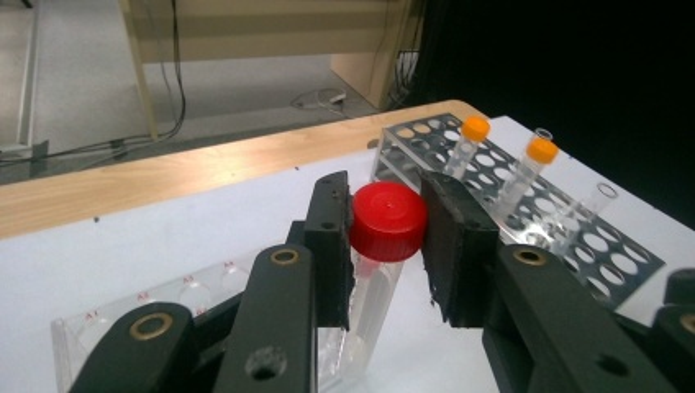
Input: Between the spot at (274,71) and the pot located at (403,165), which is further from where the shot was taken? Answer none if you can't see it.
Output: none
